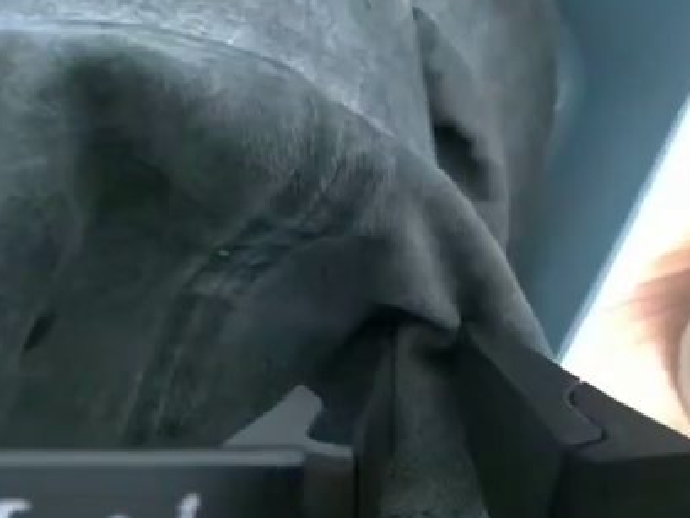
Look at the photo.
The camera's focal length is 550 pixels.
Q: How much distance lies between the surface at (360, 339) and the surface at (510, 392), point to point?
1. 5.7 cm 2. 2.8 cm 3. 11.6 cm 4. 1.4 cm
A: 2
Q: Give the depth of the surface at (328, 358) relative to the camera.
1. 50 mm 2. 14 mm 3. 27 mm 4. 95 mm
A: 4
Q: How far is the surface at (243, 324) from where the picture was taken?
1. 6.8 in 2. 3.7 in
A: 2
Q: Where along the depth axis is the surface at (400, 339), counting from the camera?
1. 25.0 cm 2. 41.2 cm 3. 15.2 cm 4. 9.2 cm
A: 4
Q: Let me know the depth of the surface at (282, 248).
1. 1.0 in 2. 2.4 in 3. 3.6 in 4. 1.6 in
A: 3
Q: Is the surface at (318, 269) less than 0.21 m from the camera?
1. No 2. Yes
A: 2
